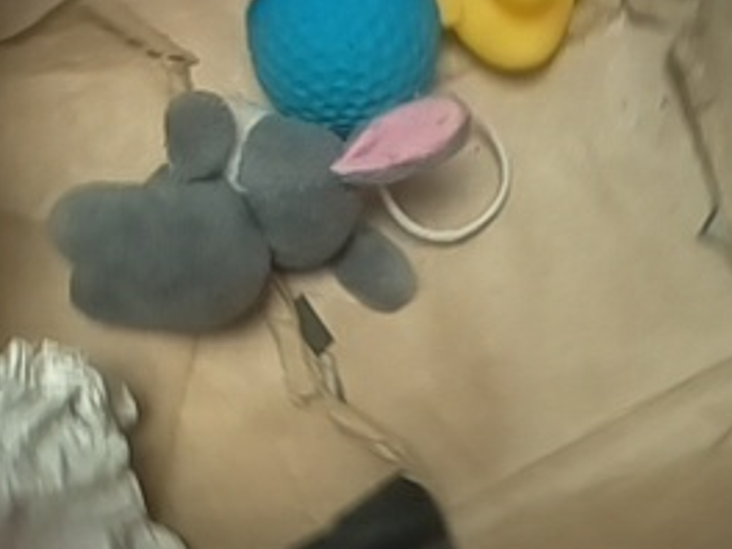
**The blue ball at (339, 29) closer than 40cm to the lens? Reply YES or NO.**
YES

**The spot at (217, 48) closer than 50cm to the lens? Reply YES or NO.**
YES

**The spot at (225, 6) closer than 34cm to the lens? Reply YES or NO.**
YES

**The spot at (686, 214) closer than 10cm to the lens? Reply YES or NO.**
NO

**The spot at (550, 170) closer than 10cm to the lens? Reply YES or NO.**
NO

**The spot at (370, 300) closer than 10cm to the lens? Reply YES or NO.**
NO

